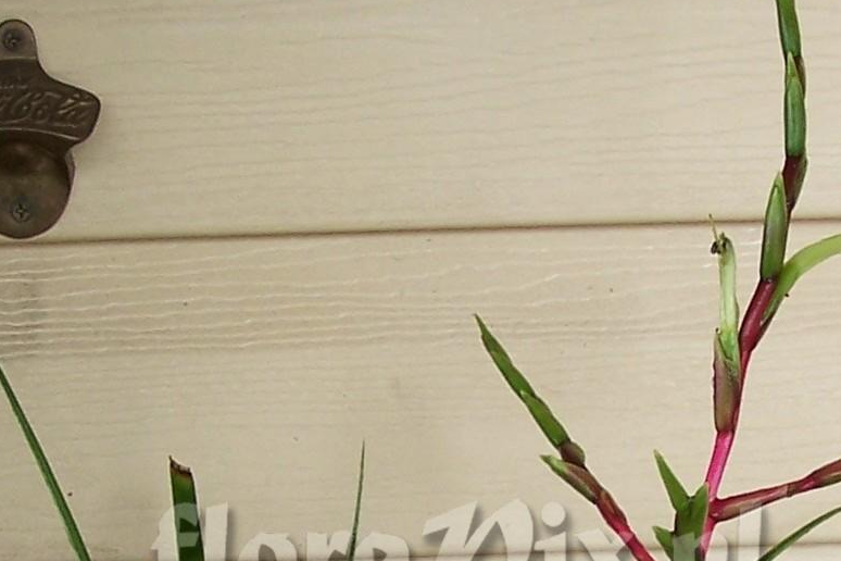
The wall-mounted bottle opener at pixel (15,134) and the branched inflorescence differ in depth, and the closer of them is the branched inflorescence.
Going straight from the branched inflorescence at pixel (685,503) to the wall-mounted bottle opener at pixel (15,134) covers 33.2 centimeters.
